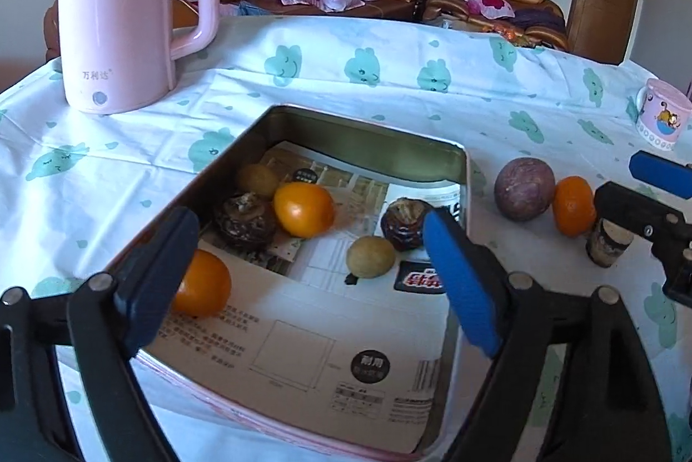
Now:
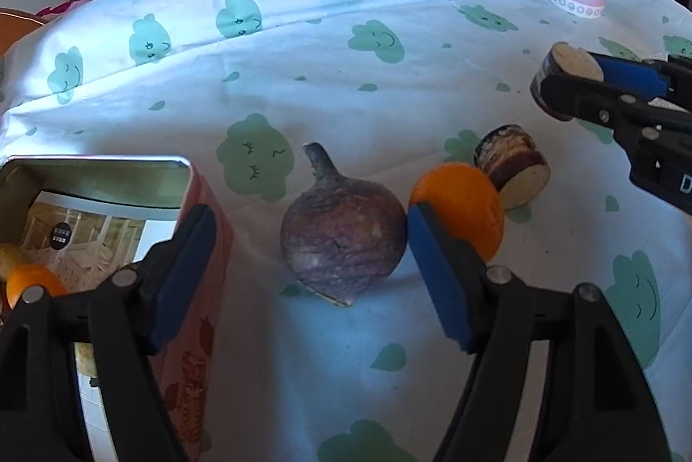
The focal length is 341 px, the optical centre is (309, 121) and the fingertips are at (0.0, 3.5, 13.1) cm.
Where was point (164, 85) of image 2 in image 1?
[379, 105]
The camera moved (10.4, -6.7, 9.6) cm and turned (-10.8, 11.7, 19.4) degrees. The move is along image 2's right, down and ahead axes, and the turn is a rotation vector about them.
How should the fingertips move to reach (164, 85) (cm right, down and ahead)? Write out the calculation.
In image 1: (379, 105)
Lens distortion: too large to triangulate
Depth: about 26.6 cm
Right of the camera: about -12.2 cm
Down from the camera: about -3.0 cm
Offset = (right, down, depth) - fingertips = (-12.2, -3.0, 26.6) - (0.0, 3.5, 13.1) = (-12.2, -6.5, 13.5) cm
Between the fingers? no
